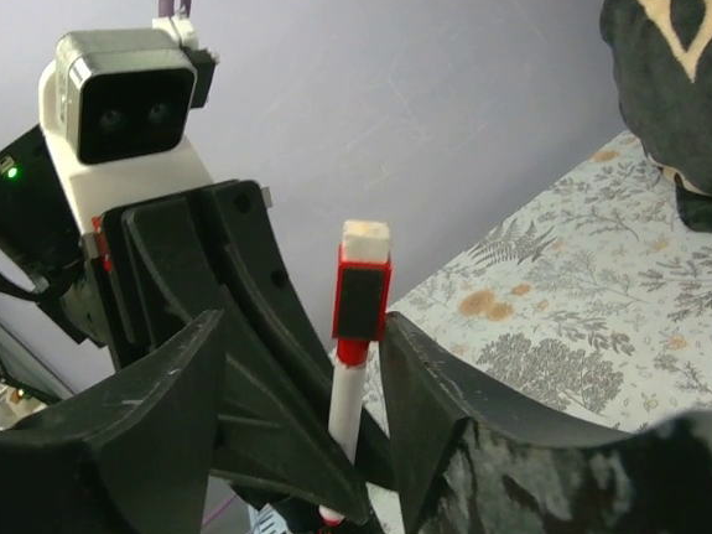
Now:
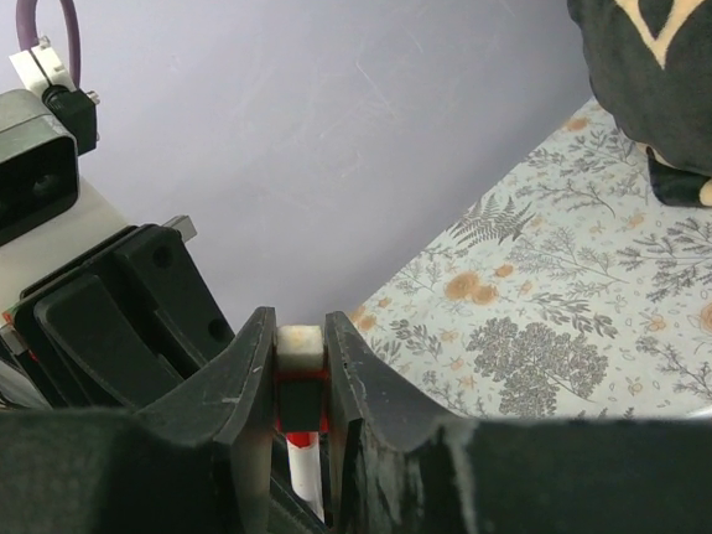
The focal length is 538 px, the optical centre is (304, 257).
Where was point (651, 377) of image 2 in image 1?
[669, 394]
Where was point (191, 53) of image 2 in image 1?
[229, 53]
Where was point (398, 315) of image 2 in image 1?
hidden
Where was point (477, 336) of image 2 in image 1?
[488, 350]
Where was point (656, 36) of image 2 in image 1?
[687, 48]
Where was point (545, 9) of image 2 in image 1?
[579, 43]
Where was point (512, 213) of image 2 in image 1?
[533, 236]
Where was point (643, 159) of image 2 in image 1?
[671, 188]
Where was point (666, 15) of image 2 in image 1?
[698, 26]
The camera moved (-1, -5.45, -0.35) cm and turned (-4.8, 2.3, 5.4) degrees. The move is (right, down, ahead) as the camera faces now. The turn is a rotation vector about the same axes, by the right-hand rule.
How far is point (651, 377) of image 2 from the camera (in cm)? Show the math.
In image 1: (669, 394)
Lens distortion: small
Corrected for the turn = (669, 394) rotated by (4.8, -2.3, -5.4) degrees = (642, 312)
Disparity in y = 312 - 377 = -65 px
Pixels from centre = 312 - 257 = 55 px
Depth = (focal length * move down - pixels from centre * move ahead) / disparity = (538 * (-5.45) - 55 * (-0.35)) / (-65) = (-2932.1 - (-19.25)) / (-65) = -2912.85 / (-65) = 44.8 cm
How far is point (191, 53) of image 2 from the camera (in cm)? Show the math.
In image 1: (229, 53)
Lens distortion: small
Corrected for the turn = (229, 53) rotated by (4.8, -2.3, -5.4) degrees = (182, 7)
Disparity in y = 7 - 53 = -46 px
Pixels from centre = 7 - 257 = -250 px
Depth = (focal length * move down - pixels from centre * move ahead) / disparity = (538 * (-5.45) - (-250) * (-0.35)) / (-46) = (-2932.1 - 87.5) / (-46) = -3019.6 / (-46) = 65.6 cm
